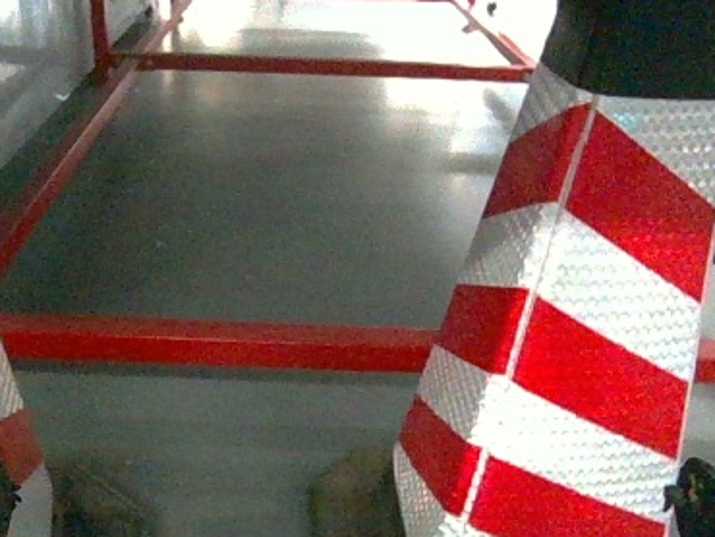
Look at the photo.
distance from camera to point (482, 476) (centimeters): 58.8
depth order point (493, 433) vs point (101, 16) - farther: point (101, 16)
sensor-to-point (615, 132) distance (centimeters): 50.6
depth to point (55, 122) (centimeters): 175.0
depth at point (371, 452) (centimeters): 88.5
point (101, 76) depth estimate (centimeters): 203.0
